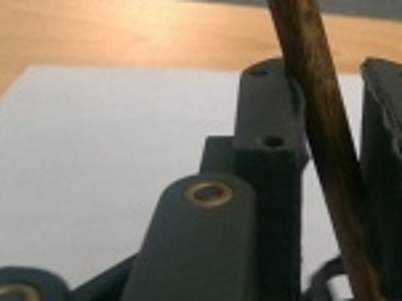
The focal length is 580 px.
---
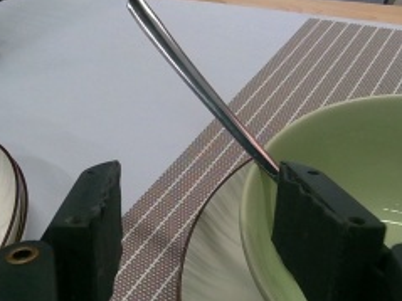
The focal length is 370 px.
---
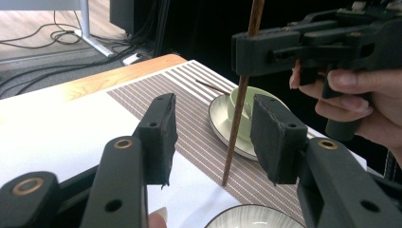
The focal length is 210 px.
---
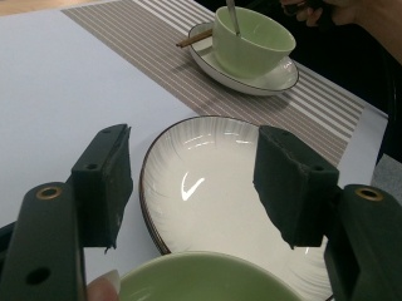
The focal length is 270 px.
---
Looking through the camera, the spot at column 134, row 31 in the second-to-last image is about 1.780 m away.
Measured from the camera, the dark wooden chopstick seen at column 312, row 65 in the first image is 0.096 m away.
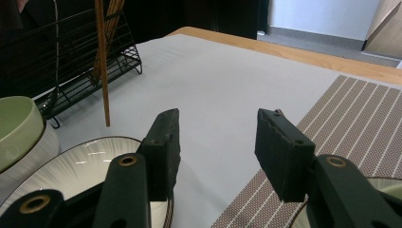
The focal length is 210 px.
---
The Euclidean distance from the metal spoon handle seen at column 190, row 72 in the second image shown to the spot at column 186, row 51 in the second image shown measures 0.234 m.
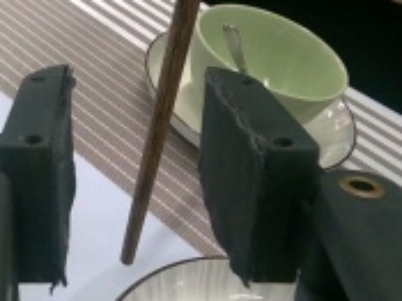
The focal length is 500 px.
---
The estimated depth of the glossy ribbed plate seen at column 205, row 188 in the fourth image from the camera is 0.254 m.
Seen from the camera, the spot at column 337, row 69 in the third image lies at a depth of 0.133 m.
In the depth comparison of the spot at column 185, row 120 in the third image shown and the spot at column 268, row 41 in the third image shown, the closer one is the spot at column 268, row 41 in the third image shown.
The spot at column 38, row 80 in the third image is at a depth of 1.303 m.
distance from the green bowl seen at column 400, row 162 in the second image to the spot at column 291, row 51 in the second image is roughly 0.190 m
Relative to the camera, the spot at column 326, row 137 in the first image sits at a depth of 0.100 m.
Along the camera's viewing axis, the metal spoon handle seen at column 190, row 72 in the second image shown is 0.137 m out.
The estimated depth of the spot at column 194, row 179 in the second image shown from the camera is 0.239 m.
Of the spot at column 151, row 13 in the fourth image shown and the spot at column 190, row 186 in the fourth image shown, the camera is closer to the spot at column 190, row 186 in the fourth image shown.
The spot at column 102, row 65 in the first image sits 0.333 m from the camera.
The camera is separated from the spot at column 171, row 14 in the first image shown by 0.377 m.
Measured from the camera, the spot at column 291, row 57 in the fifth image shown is 0.418 m away.
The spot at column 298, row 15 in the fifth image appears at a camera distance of 1.634 m.
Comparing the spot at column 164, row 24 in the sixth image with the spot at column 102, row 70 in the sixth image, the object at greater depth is the spot at column 164, row 24 in the sixth image.
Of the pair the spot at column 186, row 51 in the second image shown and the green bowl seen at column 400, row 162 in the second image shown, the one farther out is the spot at column 186, row 51 in the second image shown.
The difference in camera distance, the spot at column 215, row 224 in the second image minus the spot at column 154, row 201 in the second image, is -0.048 m.
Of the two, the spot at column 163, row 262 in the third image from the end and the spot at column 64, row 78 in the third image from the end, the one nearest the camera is the spot at column 163, row 262 in the third image from the end.
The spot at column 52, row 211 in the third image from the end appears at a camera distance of 0.064 m.
